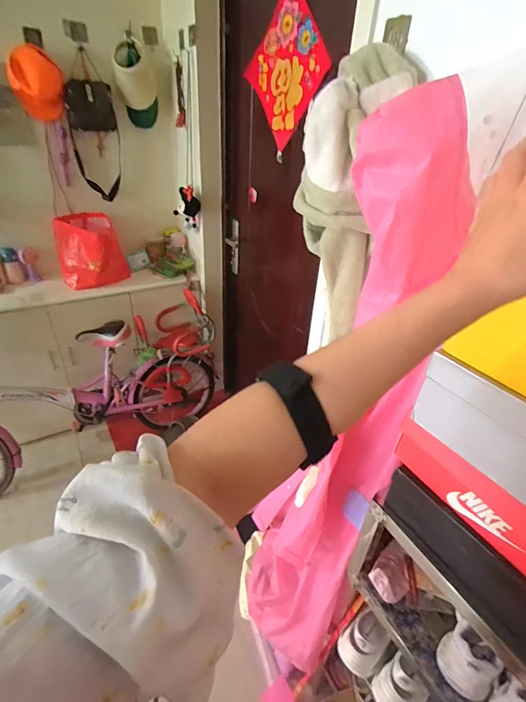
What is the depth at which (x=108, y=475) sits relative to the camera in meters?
0.19

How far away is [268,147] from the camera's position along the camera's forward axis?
4.245 ft

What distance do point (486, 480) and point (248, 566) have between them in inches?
32.57

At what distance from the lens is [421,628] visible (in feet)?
2.23

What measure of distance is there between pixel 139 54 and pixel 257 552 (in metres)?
1.90

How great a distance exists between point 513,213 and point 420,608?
29.79 inches

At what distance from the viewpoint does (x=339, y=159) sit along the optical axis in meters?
0.70

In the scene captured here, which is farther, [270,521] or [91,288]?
[91,288]

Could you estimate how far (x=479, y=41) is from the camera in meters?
0.59

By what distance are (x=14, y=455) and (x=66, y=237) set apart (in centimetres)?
95.7

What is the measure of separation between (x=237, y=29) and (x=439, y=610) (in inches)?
69.94

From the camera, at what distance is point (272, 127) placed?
1.24 metres

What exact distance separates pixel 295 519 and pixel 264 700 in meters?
0.70

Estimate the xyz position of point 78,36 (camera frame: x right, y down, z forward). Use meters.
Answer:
(-0.694, -1.179, 1.354)

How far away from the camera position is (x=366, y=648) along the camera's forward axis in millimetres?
777

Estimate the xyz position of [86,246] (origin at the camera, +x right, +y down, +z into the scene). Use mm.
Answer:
(-765, -453, 1562)

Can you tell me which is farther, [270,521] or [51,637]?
[270,521]

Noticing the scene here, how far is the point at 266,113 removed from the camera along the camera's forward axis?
4.067 ft

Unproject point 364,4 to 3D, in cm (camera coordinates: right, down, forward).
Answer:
(20.0, -68.3, 71.2)

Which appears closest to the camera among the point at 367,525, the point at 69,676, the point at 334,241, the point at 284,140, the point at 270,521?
the point at 69,676

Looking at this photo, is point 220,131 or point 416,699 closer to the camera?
point 416,699

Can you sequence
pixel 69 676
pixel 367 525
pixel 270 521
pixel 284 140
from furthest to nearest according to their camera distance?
pixel 284 140
pixel 270 521
pixel 367 525
pixel 69 676

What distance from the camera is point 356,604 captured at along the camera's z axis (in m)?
0.83
